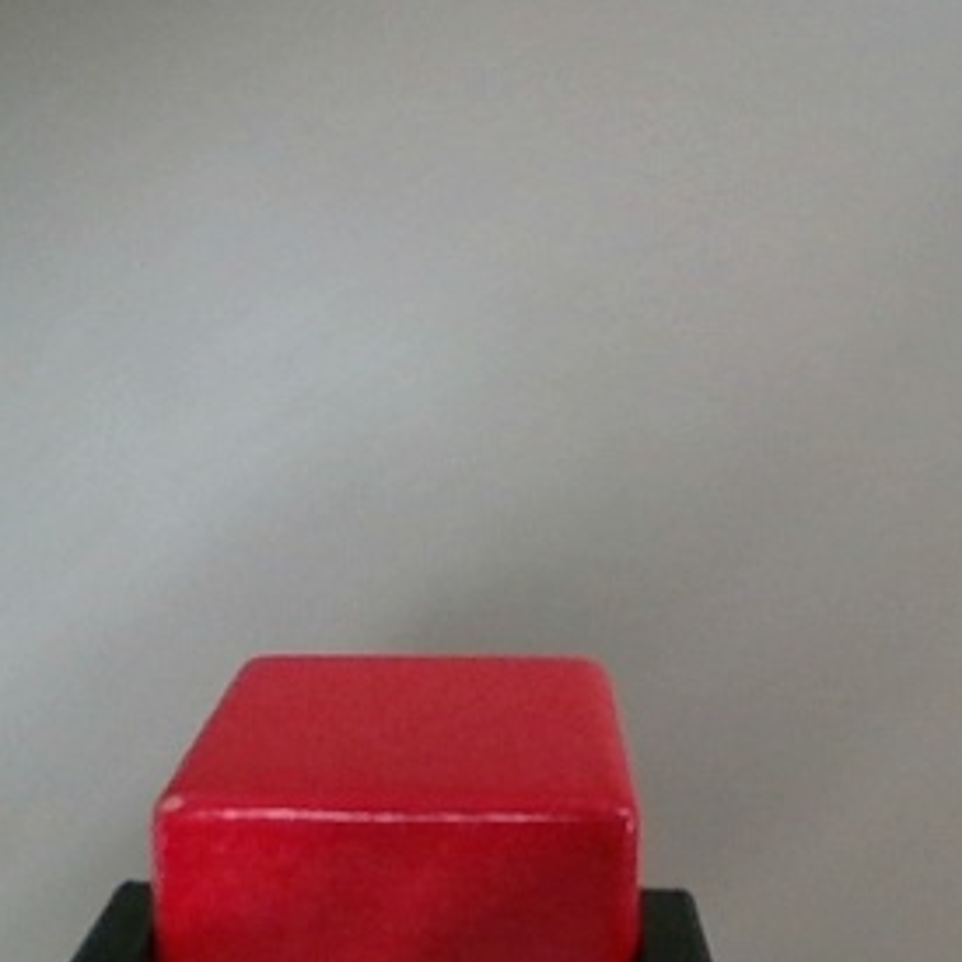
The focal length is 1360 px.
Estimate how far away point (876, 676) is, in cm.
40.6
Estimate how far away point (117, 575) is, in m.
0.370
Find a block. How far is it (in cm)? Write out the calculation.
Position in the image: (393, 834)
Opposite edges: (159, 944), (634, 944)
Size in pixels = 634 − 159 = 475 px
True size ≈ 5.1 cm
Depth = focal length × true size ÷ size in pixels = 1360 × 5.1 ÷ 475 = 14.6 cm
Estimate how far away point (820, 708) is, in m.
0.402
